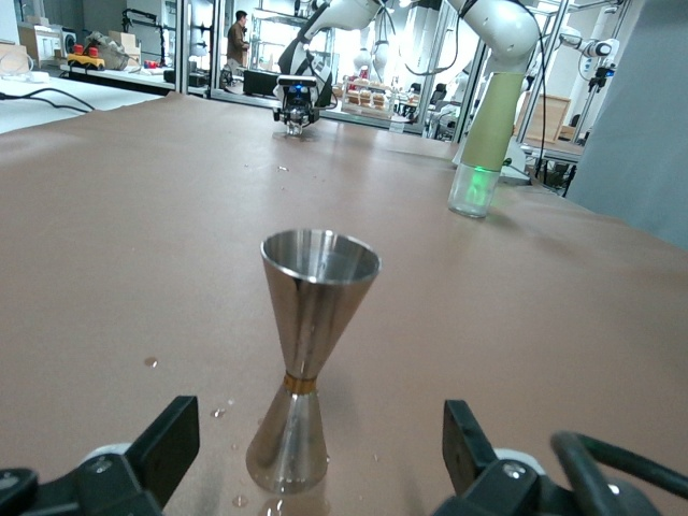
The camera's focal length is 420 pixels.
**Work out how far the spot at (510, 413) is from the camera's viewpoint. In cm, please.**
27.7 centimetres

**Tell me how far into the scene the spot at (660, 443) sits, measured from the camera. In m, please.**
0.276 metres

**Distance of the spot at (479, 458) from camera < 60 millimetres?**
no

